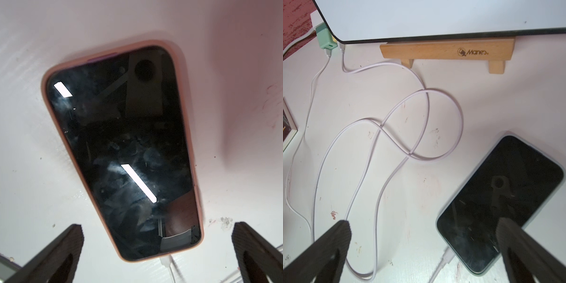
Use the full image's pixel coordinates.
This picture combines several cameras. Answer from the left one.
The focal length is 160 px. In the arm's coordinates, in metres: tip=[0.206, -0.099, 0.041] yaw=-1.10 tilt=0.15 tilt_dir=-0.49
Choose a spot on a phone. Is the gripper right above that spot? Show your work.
Phone: pixel (126, 152)
Going straight down, the gripper lands at: (154, 199)
Error right in the image: about -0.017 m
Error up in the image: about 0.038 m
Image right, in the arm's axes = (cos(yaw), sin(yaw)) = (cos(-1.10), sin(-1.10)) = (0.454, -0.891)
Image up, in the arm's axes = (-sin(yaw), cos(yaw)) = (0.891, 0.454)
Move = error right * image right + error up * image up = -0.017 * (0.454, -0.891) + 0.038 * (0.891, 0.454) = (0.026, 0.032) m
Goal = tip + move = (0.206, -0.099) + (0.026, 0.032) = (0.232, -0.067) m
Length of the move = sqrt(0.026^2 + 0.032^2) = 0.041 m
Lined up (within 0.02 m)? 0.041 >= 0.02, so no
